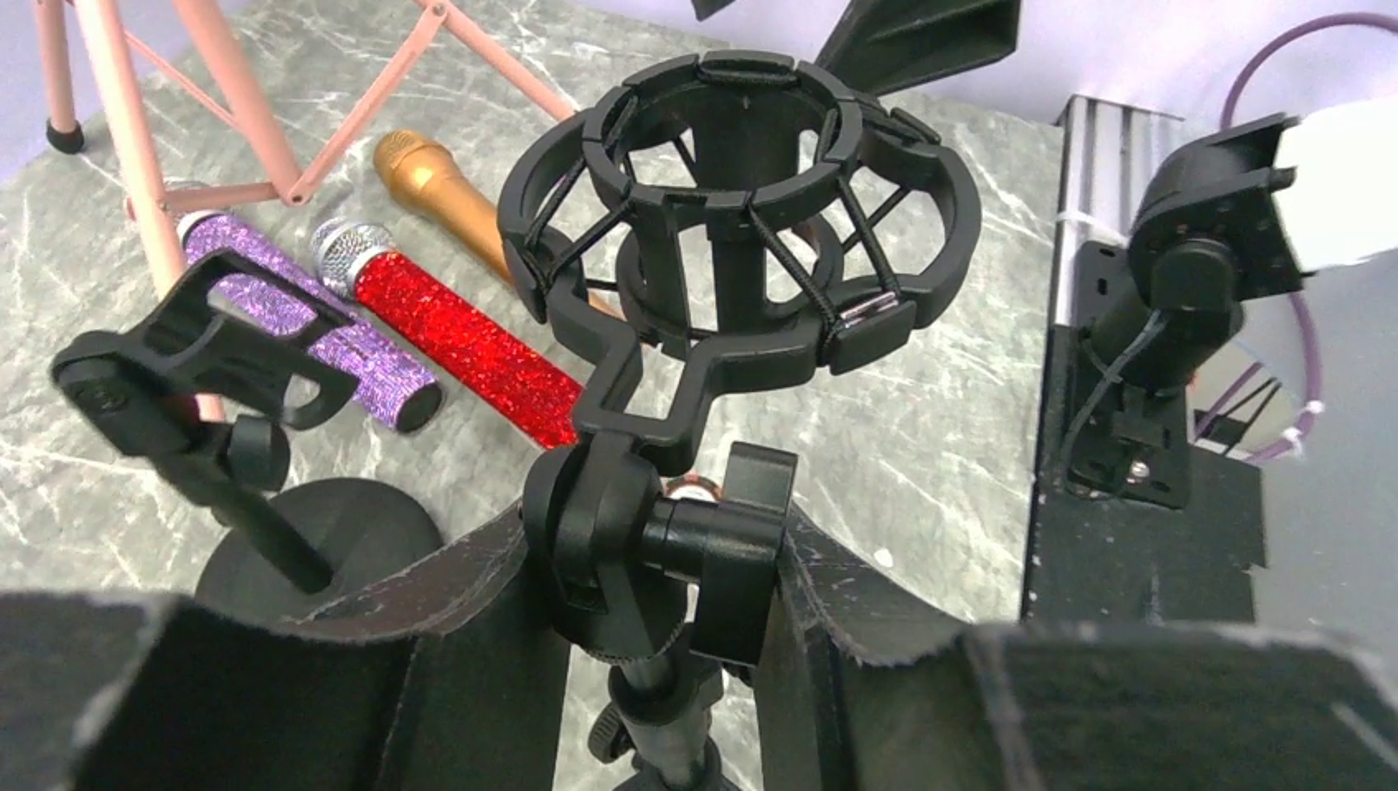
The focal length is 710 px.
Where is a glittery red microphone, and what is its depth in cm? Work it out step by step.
Position in the image: (366, 271)
Edges: (430, 357), (469, 304)
Size in the image = √((469 - 430)² + (357 - 304)²) = 66 px
Physical size ≈ 3.7 cm
Distance from the camera = focal length × physical size / size in the image = 710 × 3.7 / 66 = 39.8 cm
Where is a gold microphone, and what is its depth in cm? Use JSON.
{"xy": [414, 163], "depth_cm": 45.8}
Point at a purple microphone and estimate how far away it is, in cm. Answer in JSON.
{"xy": [399, 391], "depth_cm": 37.6}
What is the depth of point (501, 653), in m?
0.082
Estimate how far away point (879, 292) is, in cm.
13.4
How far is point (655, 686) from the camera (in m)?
0.145
